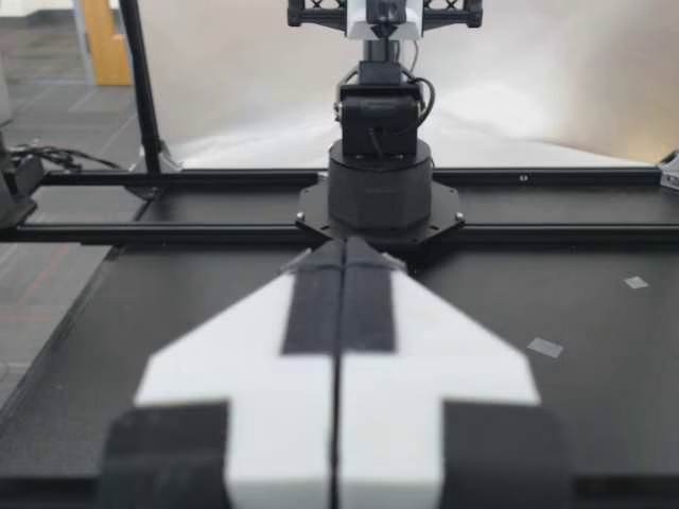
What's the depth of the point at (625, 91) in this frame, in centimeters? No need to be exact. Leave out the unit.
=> 98
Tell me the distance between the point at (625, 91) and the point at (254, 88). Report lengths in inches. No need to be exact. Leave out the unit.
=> 21
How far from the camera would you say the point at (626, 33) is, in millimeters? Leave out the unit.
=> 940
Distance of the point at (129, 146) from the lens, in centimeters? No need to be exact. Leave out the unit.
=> 325
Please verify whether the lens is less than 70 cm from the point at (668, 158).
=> nope
